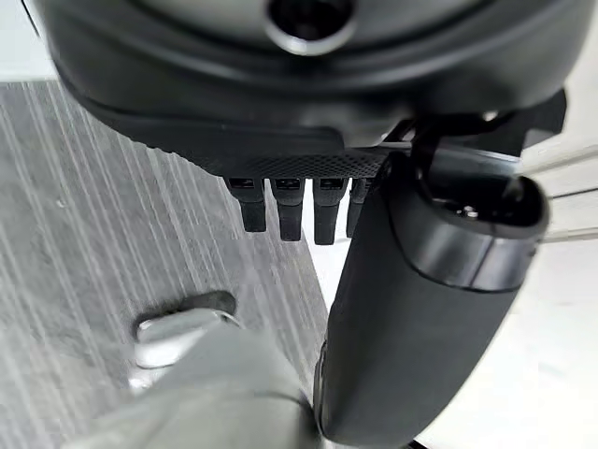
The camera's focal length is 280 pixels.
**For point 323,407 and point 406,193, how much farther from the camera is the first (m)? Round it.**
0.04 meters

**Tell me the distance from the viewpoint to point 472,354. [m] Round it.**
0.08 meters

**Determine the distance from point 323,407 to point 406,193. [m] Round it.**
0.09 meters

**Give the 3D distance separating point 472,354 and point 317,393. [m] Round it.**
0.06 meters

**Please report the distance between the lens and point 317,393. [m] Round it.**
0.11 meters

